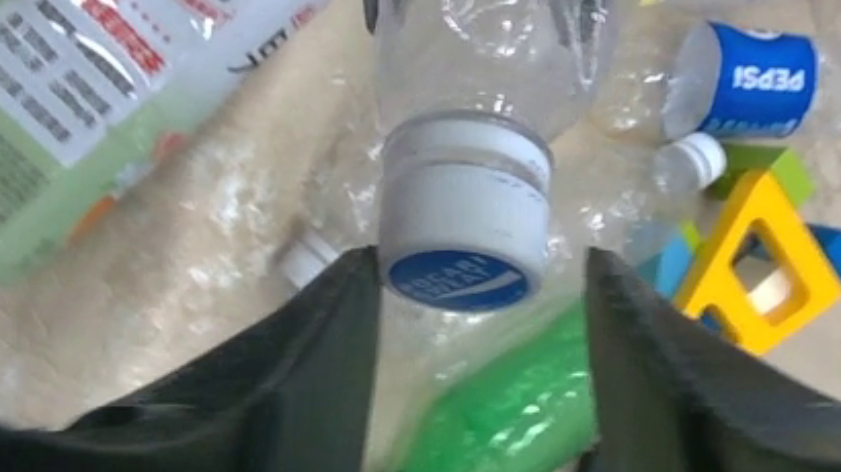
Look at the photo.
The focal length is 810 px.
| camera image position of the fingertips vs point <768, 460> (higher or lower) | higher |
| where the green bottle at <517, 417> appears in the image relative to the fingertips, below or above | below |
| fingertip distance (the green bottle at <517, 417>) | 24.7 cm |
